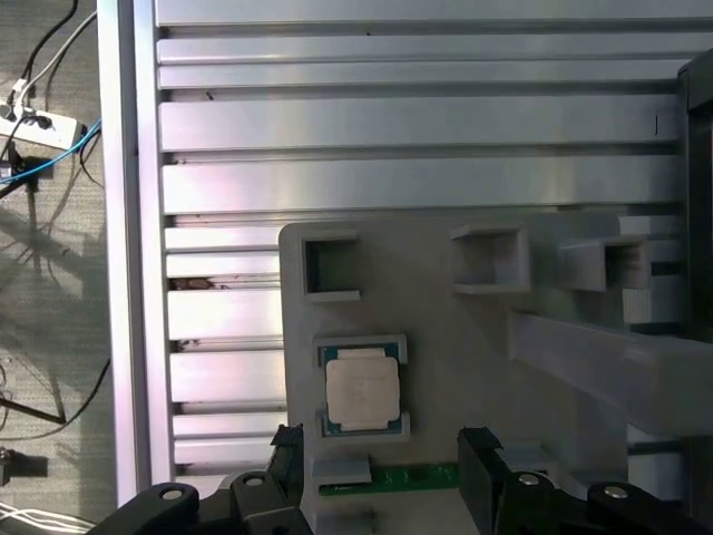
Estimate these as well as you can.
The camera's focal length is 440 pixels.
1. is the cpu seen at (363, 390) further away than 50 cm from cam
Nope
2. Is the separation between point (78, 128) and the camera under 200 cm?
Yep
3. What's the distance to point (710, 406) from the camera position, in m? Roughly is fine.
0.14 m
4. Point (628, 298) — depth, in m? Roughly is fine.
0.29 m
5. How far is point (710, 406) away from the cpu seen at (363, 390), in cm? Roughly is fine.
17 cm
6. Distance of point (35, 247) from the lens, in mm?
1085 mm
